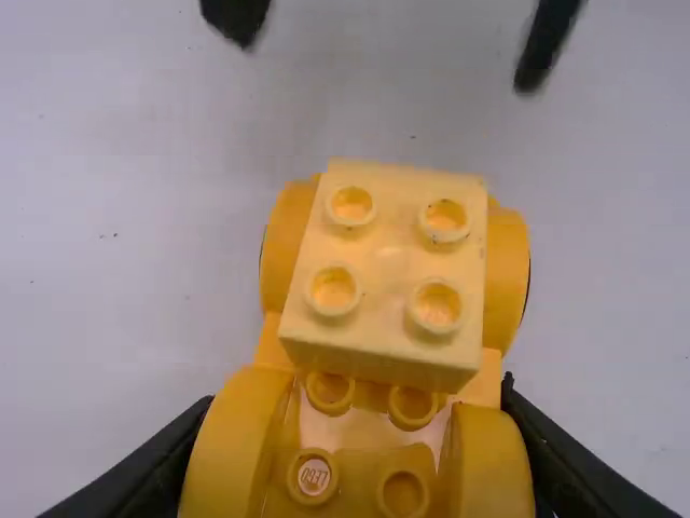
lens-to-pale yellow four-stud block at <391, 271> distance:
74 mm
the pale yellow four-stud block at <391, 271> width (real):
33 mm
